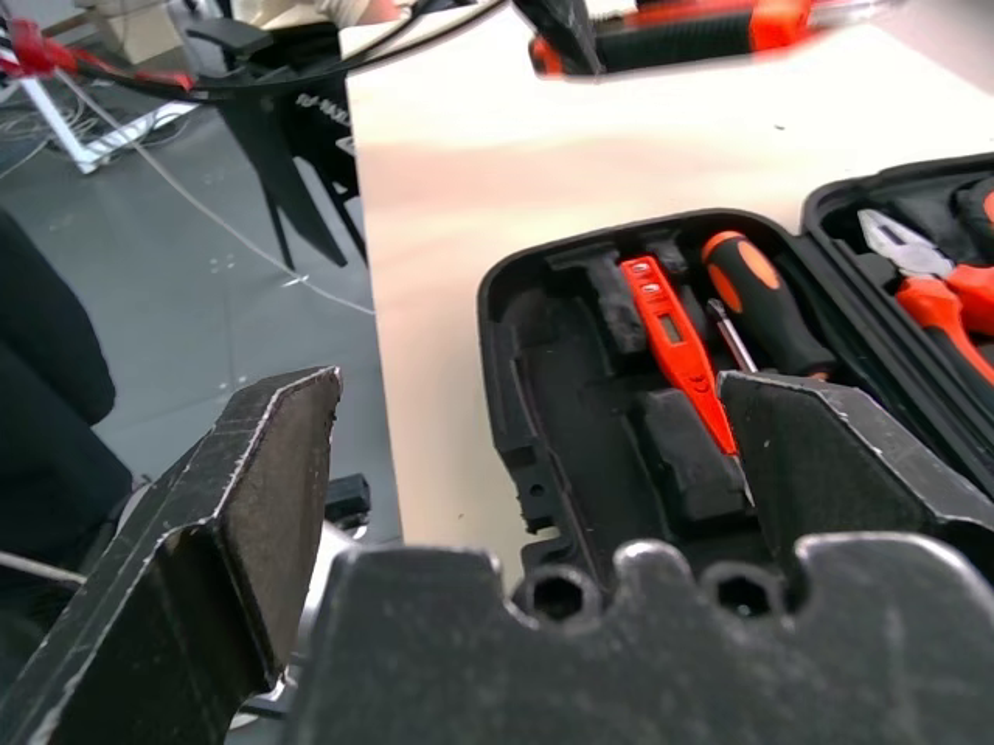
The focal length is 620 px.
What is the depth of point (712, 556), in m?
0.20
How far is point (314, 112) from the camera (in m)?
0.99
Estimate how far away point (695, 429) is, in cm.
21.5
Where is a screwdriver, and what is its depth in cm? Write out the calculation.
Pixel: (750, 286)
Endpoints: (742, 325), (790, 293)
Size in pixels = sqrt((790 - 742)^2 + (325 - 293)^2) = 58 px
Real size ≈ 2.2 cm
Distance = focal length * real size / size in pixels = 620 * 2.2 / 58 = 23.5 cm
